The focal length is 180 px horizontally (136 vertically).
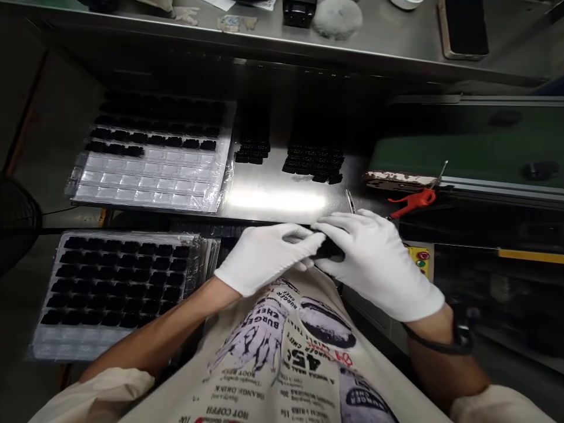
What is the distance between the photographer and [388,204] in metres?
0.721

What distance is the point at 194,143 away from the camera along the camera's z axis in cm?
63.3

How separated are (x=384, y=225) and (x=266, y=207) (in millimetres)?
487

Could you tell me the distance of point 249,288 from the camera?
0.198 m

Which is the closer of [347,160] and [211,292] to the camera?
[211,292]

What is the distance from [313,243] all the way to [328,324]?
14.6cm

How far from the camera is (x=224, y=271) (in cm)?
20.6

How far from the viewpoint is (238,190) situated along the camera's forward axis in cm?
67.7

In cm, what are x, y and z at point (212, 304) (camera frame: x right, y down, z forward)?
(-7.5, 13.3, 19.4)

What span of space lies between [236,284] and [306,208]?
1.736ft

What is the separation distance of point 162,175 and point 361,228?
0.664m

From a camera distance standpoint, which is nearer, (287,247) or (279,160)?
(287,247)

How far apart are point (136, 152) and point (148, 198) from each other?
0.215m

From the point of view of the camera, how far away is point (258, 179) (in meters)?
0.688

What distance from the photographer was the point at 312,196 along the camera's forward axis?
702mm

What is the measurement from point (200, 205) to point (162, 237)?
243mm

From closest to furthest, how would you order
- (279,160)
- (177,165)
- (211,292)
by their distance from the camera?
(211,292)
(177,165)
(279,160)

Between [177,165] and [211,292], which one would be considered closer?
[211,292]

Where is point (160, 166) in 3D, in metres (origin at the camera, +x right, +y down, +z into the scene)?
(-0.415, -0.204, 0.620)

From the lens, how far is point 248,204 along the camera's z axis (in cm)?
67.5

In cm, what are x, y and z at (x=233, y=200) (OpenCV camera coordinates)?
(-17.8, -5.6, 67.2)

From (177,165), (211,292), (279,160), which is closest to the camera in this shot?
(211,292)

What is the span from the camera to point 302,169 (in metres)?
0.689
